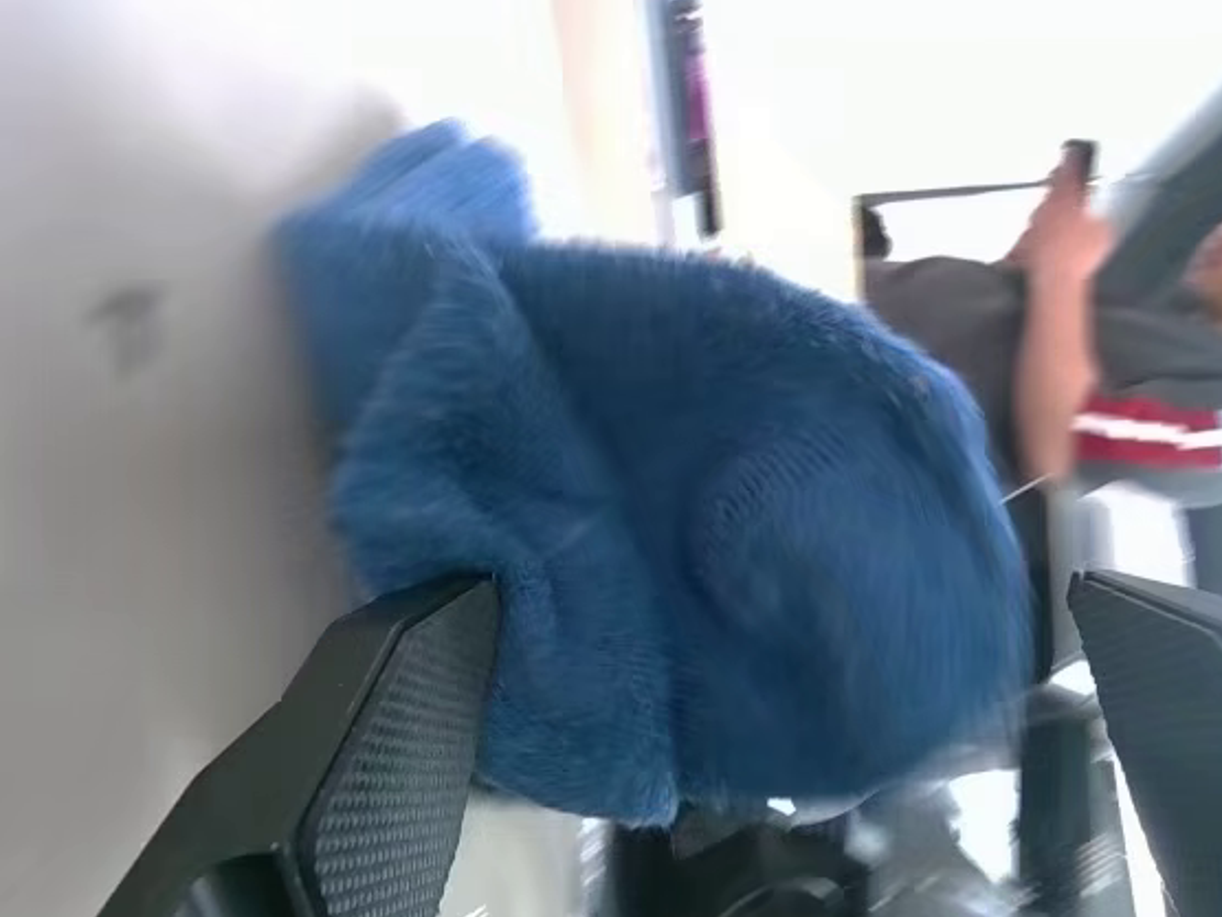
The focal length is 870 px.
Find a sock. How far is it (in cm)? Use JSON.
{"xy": [704, 570], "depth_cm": 10.8}
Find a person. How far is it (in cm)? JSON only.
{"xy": [1198, 328], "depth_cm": 94.5}
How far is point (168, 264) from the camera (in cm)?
9.0
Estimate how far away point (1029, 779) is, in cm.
14.9
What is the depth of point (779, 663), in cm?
10.9
